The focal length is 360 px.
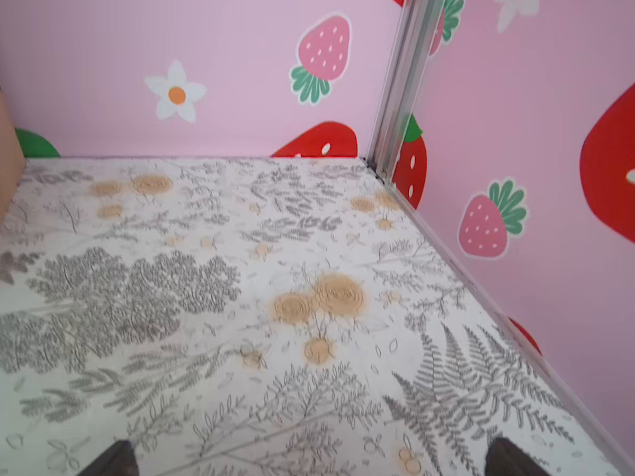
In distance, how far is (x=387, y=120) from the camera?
509mm

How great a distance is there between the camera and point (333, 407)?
211 mm

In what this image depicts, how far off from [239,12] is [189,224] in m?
0.230

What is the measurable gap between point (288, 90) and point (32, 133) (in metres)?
0.293

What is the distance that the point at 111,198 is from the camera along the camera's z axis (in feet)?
1.108

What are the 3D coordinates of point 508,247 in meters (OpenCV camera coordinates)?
(0.189, 0.010, 0.358)

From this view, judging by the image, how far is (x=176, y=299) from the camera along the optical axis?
25.7 centimetres

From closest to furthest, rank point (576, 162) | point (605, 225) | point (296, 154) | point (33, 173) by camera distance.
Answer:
point (605, 225) → point (576, 162) → point (33, 173) → point (296, 154)

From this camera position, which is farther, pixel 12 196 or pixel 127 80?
pixel 127 80

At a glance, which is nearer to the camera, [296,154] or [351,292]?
[351,292]

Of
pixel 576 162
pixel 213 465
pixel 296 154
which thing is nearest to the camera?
pixel 213 465

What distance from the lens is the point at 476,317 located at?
295 mm

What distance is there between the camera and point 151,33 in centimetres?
38.2

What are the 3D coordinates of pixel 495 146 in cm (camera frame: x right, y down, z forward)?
(18.1, -8.6, 37.4)

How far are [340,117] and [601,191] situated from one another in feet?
1.049

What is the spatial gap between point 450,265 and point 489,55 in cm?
20.4

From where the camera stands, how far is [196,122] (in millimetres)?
442

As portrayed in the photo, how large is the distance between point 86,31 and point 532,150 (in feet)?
1.453

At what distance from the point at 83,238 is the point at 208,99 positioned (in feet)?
0.720

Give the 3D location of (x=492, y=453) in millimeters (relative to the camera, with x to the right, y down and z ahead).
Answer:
(46, 52, 91)

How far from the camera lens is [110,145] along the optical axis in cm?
42.2

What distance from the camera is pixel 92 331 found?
22.6 cm
